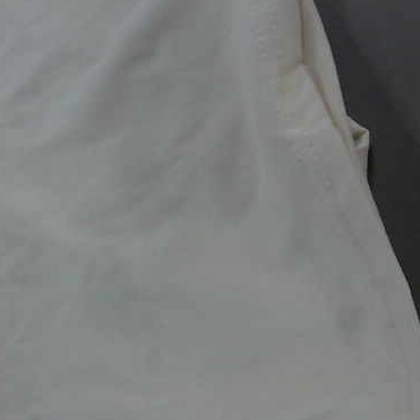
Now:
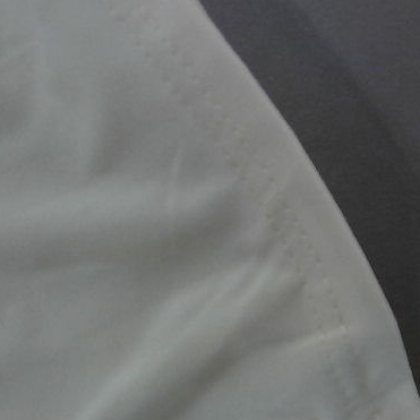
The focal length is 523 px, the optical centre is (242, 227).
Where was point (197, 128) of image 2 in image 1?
[347, 262]
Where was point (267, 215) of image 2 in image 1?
[380, 327]
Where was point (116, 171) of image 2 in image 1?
[292, 272]
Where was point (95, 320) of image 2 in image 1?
[262, 356]
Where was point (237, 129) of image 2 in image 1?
[372, 271]
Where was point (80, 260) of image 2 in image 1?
[260, 319]
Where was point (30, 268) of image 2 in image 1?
[231, 315]
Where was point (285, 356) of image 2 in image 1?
[371, 415]
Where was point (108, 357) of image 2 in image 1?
[264, 378]
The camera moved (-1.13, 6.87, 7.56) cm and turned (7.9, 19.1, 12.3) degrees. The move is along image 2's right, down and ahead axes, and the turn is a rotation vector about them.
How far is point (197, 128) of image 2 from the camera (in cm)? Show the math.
Same point in image 1: (347, 262)
Lens distortion: small
Without the rotation = (347, 262) rotated by (-7.9, -19.1, -12.3) degrees = (185, 330)
Parallax in y = 330 − 128 = 202 px
Pixels from centre = 330 − 227 = 103 px
Depth = (focal length × move down − pixels from centre × move ahead) ÷ parallax = (523 × 6.87 − 103 × 7.56) ÷ 202 = (3593.01 − 778.68) ÷ 202 = 2814.33 ÷ 202 = 13.9 cm
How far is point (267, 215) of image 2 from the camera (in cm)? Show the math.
Same point in image 1: (380, 327)
Lens distortion: small
Without the rotation = (380, 327) rotated by (-7.9, -19.1, -12.3) degrees = (231, 386)
Parallax in y = 386 − 215 = 171 px
Pixels from centre = 386 − 227 = 159 px
Depth = (focal length × move down − pixels from centre × move ahead) ÷ parallax = (523 × 6.87 − 159 × 7.56) ÷ 171 = (3593.01 − 1202.04) ÷ 171 = 2390.97 ÷ 171 = 14.0 cm
